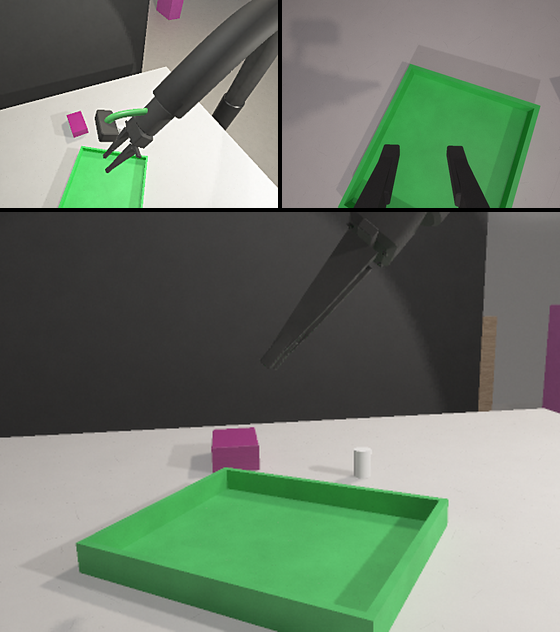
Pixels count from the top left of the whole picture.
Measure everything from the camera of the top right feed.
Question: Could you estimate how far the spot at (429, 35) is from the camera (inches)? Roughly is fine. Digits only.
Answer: 12

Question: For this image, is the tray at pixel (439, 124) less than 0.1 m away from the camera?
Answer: No.

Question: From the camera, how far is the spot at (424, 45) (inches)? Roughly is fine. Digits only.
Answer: 12

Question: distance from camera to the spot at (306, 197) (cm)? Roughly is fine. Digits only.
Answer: 25

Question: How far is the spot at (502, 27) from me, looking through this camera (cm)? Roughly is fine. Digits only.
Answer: 29

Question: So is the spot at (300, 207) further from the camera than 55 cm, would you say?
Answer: No.

